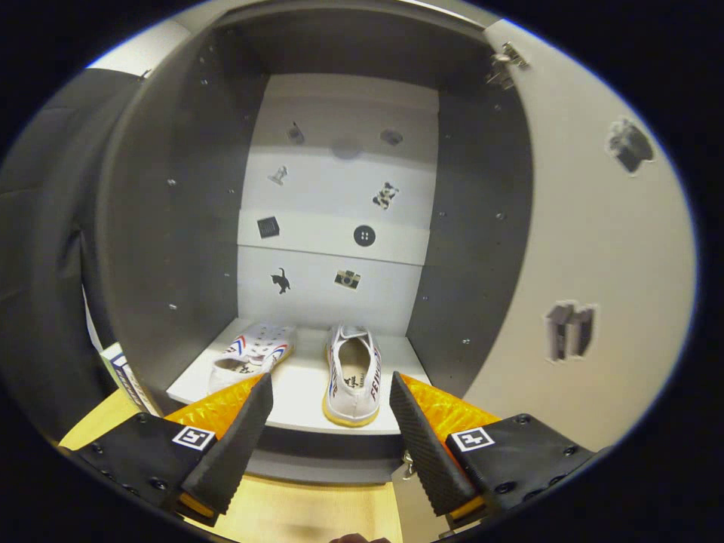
Say which is nearer to the lens: the surface at (401, 118) or the shoe cabinet at (182, 226).
=> The shoe cabinet at (182, 226) is nearer.
Which lies at the greater depth: the surface at (383, 129) or the surface at (289, 387)?
=> That's the surface at (383, 129).
Now determine: the surface at (391, 302) or the surface at (492, 420), which is farther from the camera?
=> The surface at (391, 302), by depth.
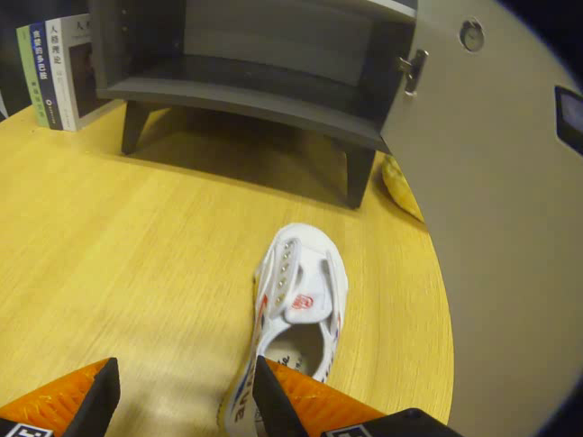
Say which is nearer to the lens: the shoe cabinet at (255, 31) or the wooden tabletop at (59, 273).
=> The wooden tabletop is nearer.
Which lies at the greater depth: the surface at (297, 168) or the surface at (104, 45)?
=> That's the surface at (297, 168).
Now determine: the surface at (168, 223) or the surface at (167, 291), which is farther from the camera?
=> The surface at (168, 223), by depth.
